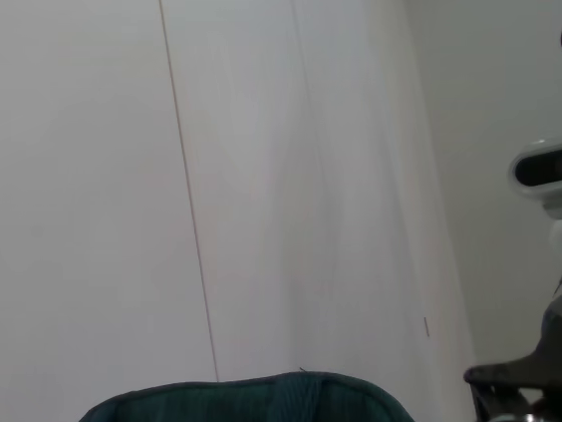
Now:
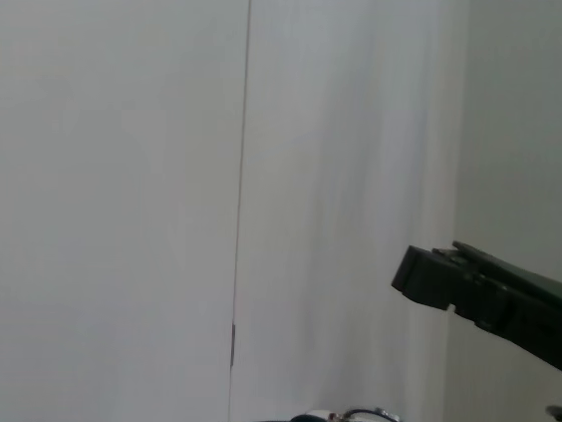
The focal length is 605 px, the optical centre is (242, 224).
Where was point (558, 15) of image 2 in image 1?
[496, 53]
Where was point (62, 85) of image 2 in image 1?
[10, 200]
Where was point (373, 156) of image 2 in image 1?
[337, 211]
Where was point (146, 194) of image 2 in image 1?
[105, 276]
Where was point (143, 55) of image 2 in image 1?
[81, 164]
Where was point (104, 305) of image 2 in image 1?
[79, 377]
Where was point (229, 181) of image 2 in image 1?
[186, 254]
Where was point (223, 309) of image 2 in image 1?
[203, 370]
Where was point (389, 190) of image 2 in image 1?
[364, 239]
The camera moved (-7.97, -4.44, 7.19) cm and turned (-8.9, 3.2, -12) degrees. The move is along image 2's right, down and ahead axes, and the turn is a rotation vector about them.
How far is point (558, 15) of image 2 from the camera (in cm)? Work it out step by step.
Match in image 1: (496, 53)
Lens distortion: small
Without the rotation = (496, 53) rotated by (8.9, -3.2, 12) degrees = (509, 8)
Shift in x = 509 − 558 = -49 px
Pixels from centre = 509 − 242 = 267 px
Depth = (focal length × move right − pixels from centre × move ahead) ÷ shift = (605 × (-7.97) − 267 × 7.19) ÷ (-49) = (-4821.85 − 1919.73) ÷ (-49) = -6741.58 ÷ (-49) = 137.6 cm
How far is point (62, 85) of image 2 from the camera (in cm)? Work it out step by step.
Match in image 1: (10, 200)
Lens distortion: small
Without the rotation = (10, 200) rotated by (8.9, -3.2, 12) degrees = (-15, 49)
Shift in x = -15 − 62 = -77 px
Pixels from centre = -15 − 242 = -257 px
Depth = (focal length × move right − pixels from centre × move ahead) ÷ shift = (605 × (-7.97) − (-257) × 7.19) ÷ (-77) = (-4821.85 − (-1847.83)) ÷ (-77) = -2974.02 ÷ (-77) = 38.6 cm
